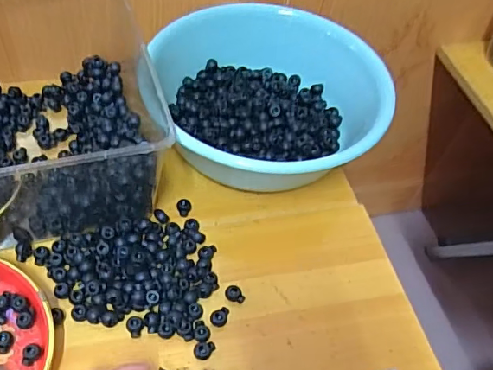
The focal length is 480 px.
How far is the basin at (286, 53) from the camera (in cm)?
62.1
